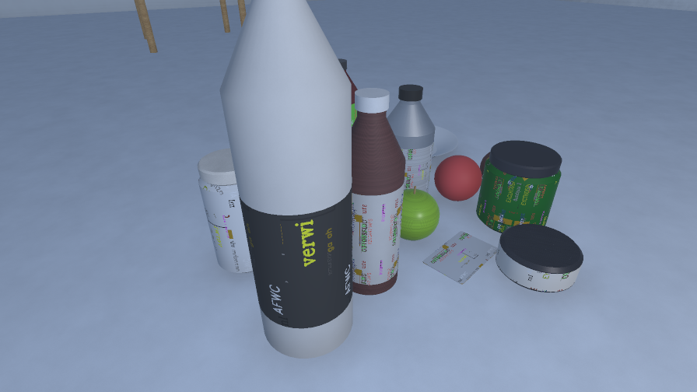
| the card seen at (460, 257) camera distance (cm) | 46.1 |
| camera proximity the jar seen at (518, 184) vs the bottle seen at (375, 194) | bottle |
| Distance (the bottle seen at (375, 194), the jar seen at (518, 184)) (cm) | 20.7 |
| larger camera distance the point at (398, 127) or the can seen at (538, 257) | point at (398, 127) |
